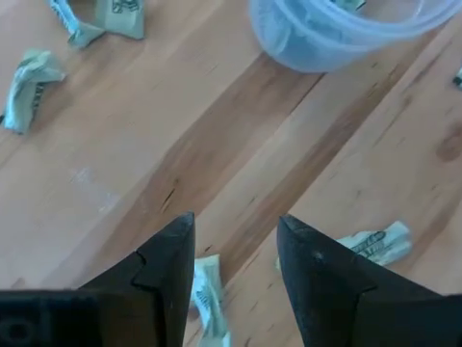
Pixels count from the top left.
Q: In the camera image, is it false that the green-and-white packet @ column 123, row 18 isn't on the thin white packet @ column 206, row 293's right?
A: no
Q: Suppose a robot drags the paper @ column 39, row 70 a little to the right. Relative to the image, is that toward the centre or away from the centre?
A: toward the centre
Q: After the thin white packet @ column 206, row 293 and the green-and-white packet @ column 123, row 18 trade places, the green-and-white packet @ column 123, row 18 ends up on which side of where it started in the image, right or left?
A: right
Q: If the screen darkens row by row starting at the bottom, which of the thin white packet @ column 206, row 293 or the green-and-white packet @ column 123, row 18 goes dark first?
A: the thin white packet
